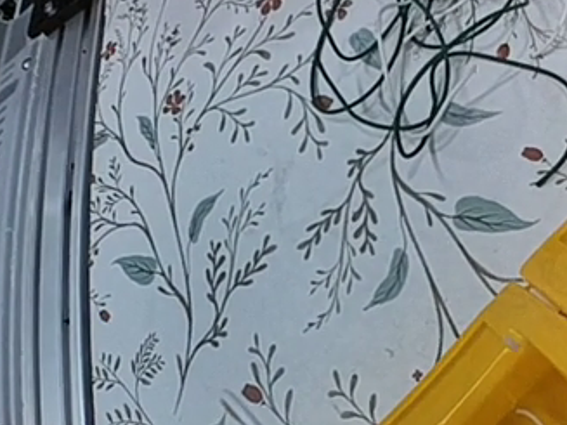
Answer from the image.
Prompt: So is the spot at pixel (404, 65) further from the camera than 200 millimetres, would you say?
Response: Yes.

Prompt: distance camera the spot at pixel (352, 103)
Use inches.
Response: 9.8 inches.

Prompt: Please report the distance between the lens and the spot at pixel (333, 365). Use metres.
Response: 0.225 metres.

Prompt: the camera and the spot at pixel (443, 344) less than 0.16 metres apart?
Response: No.

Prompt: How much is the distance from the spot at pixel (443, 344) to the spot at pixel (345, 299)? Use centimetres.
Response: 4.4 centimetres.

